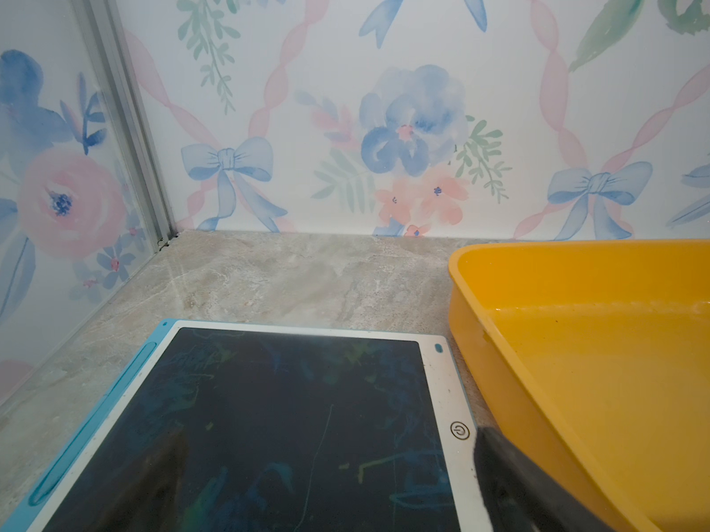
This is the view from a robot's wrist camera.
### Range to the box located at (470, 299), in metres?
0.232 meters

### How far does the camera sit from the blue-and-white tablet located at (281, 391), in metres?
0.230 meters

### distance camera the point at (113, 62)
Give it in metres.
0.361 meters

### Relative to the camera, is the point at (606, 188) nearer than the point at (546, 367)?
No

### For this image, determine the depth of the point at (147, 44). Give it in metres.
0.375 meters

